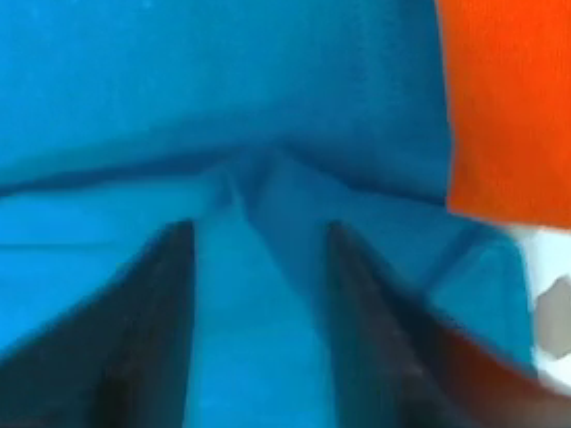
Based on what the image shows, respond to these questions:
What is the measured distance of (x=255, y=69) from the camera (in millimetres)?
167

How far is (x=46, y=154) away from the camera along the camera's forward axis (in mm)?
187

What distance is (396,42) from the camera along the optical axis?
0.522 ft

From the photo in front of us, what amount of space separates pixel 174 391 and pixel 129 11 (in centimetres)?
8.6

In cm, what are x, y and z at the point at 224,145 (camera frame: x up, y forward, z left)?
(1.5, 17.7, 1.3)

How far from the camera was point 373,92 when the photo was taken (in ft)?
0.54

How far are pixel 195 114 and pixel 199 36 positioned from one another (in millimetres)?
18

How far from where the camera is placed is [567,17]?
110 mm

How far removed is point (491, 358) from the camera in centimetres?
8.6

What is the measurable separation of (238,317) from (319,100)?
59mm

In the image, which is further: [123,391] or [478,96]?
[478,96]

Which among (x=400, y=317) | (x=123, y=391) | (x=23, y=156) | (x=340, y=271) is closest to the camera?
(x=123, y=391)

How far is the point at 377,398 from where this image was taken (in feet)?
0.27

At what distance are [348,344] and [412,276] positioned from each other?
7.2cm

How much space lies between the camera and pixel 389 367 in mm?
83

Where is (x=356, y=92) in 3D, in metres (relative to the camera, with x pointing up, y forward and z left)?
(0.025, 0.166, -0.015)

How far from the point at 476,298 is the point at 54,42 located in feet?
0.35

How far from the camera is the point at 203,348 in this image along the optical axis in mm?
203

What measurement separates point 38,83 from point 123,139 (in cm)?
2.3

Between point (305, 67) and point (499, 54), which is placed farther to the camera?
point (305, 67)

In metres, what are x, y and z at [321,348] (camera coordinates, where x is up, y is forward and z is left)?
(-0.031, 0.196, -0.008)

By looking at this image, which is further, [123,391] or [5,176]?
[5,176]

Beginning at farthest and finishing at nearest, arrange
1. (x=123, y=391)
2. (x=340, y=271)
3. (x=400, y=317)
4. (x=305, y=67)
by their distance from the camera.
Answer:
(x=305, y=67) → (x=340, y=271) → (x=400, y=317) → (x=123, y=391)
